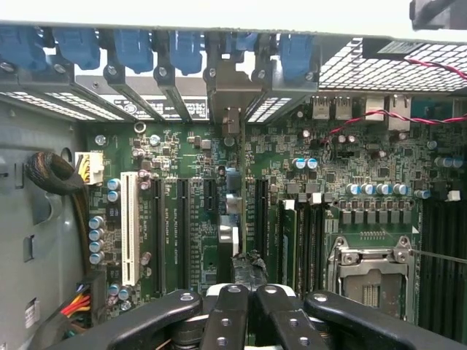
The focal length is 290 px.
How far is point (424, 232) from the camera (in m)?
0.242
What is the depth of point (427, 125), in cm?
23.9
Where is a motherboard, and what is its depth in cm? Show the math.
Location: (294, 193)
Edge pixels: (90, 206), (422, 212)
Apparent size = sqrt((422 - 90)^2 + (212 - 206)^2) = 332 px
Actual size ≈ 27.3 cm
Depth = focal length * actual size / apparent size = 290 * 27.3 / 332 = 23.8 cm
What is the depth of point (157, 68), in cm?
11.6
